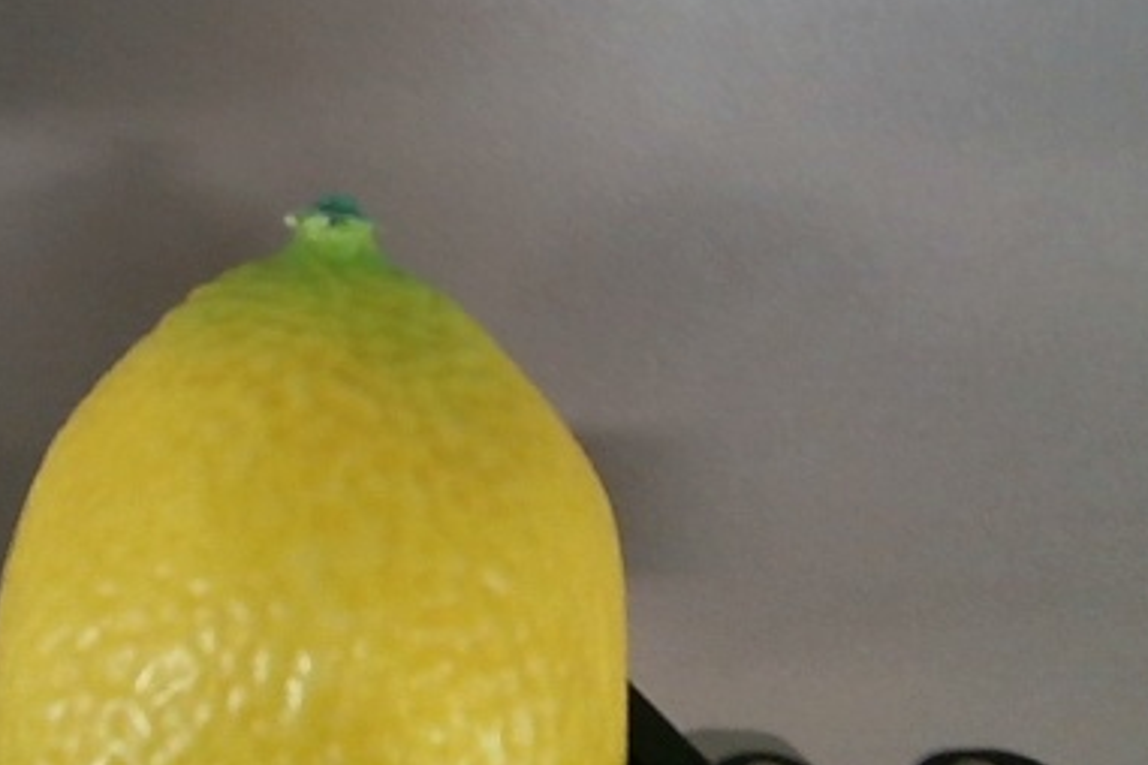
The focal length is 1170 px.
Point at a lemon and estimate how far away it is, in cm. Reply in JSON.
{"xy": [305, 676], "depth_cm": 8.6}
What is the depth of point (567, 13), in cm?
18.0
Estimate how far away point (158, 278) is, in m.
0.190
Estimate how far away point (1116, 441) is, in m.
0.200
